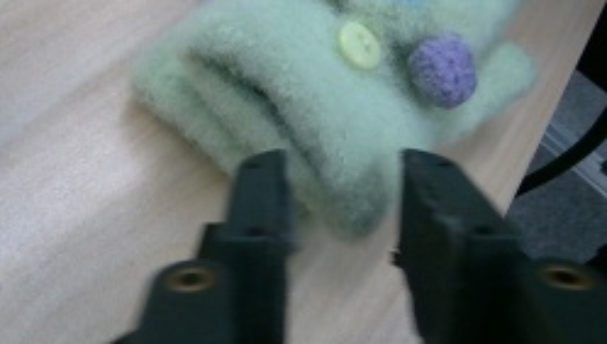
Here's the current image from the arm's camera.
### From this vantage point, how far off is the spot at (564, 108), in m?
1.170 metres

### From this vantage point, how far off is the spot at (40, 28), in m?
0.131 metres

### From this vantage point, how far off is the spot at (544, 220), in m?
1.024 metres

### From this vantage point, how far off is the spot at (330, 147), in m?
0.108 metres

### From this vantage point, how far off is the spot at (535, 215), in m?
1.019 metres

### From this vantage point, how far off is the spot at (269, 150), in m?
0.104 metres

